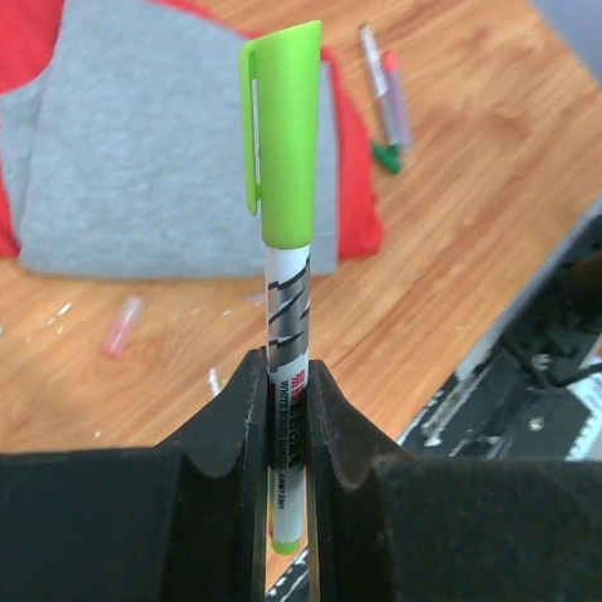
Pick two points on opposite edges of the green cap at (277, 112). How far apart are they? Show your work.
Real size ~ 3.9 cm
Opposite edges: (273, 246), (281, 30)
Apparent size = sqrt((281 - 273)**2 + (246 - 30)**2) = 216 px
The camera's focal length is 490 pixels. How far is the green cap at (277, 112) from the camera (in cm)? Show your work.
Depth = focal length * real size / apparent size = 490 * 3.9 / 216 = 8.8 cm
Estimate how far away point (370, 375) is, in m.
0.35
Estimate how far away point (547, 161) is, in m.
0.48
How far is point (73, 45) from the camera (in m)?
0.31
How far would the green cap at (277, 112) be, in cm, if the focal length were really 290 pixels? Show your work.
Depth = focal length * real size / apparent size = 290 * 3.9 / 216 = 5.2 cm
